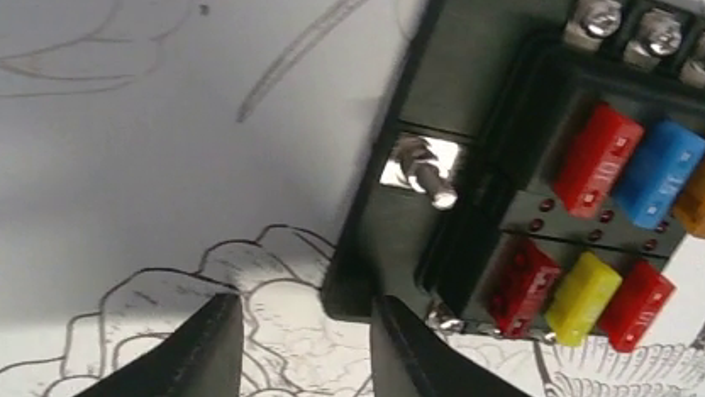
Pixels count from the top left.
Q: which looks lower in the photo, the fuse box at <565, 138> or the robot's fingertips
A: the robot's fingertips
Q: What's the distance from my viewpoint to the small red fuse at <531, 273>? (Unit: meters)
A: ~0.130 meters
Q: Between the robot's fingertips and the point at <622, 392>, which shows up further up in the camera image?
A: the robot's fingertips
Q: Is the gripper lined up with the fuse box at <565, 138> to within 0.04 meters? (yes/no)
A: no
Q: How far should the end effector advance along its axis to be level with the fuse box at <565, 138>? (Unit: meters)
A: ~0.008 meters
